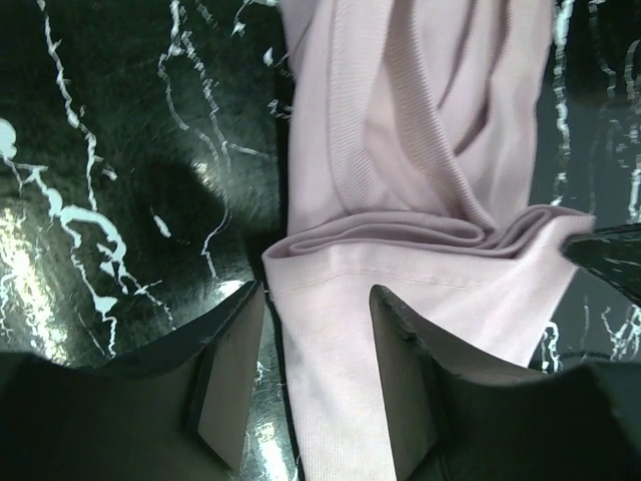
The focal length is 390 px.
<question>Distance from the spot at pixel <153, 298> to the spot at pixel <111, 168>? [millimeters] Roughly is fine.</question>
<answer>roughly 56 mm</answer>
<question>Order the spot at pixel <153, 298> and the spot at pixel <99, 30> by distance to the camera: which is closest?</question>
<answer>the spot at pixel <99, 30></answer>
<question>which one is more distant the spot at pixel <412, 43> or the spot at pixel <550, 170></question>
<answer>the spot at pixel <550, 170></answer>
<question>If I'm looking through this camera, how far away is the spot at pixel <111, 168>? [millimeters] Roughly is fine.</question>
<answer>roughly 150 mm</answer>
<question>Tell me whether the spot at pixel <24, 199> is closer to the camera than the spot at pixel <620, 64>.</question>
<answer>yes</answer>
